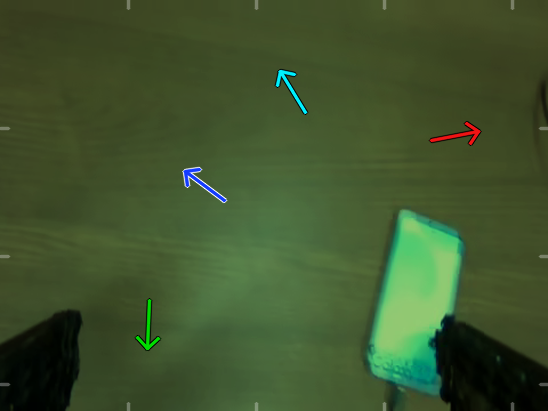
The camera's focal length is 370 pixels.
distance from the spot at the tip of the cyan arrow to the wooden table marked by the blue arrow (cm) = 15
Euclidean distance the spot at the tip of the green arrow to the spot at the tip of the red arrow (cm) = 43
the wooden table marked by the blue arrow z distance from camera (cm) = 35
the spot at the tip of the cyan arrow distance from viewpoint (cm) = 40
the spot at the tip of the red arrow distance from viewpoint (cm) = 44
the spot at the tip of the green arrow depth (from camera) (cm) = 30
